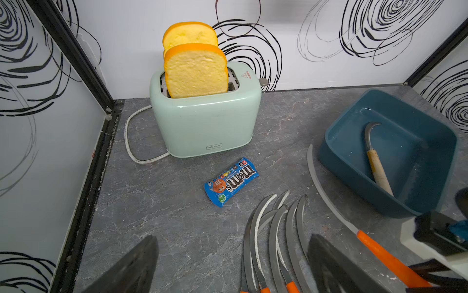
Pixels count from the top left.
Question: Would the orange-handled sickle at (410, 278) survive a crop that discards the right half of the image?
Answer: No

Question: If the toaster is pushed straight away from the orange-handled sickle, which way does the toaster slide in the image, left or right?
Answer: Left

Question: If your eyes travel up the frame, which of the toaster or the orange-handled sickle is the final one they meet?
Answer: The toaster

